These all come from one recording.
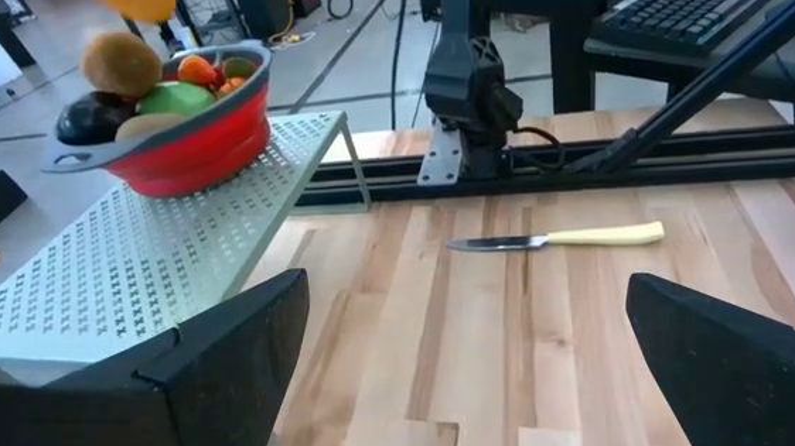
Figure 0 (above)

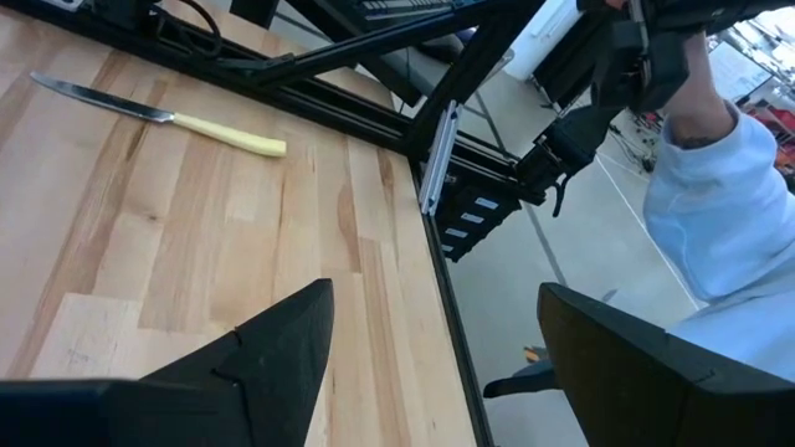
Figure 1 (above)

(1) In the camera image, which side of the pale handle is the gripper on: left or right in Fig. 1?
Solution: Right.
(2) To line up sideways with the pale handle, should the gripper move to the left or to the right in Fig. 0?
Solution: Right.
